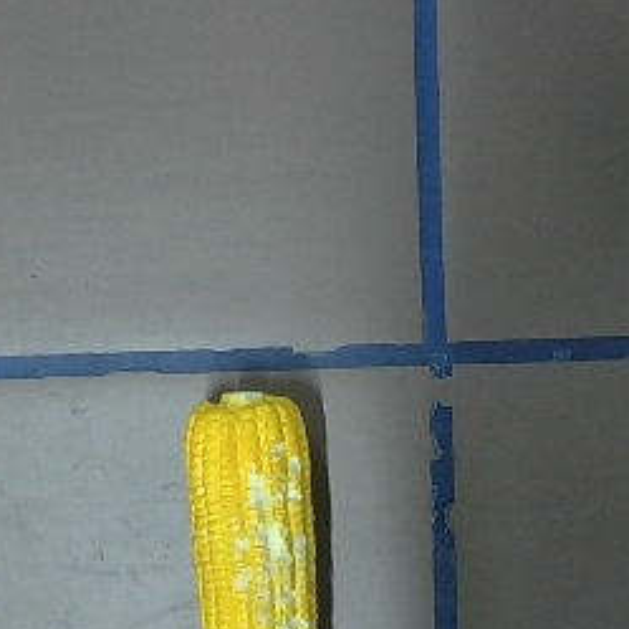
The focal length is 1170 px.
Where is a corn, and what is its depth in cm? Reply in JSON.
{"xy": [248, 458], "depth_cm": 47.0}
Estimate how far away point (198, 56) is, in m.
0.500
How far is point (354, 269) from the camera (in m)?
0.507
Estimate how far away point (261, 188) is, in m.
0.505
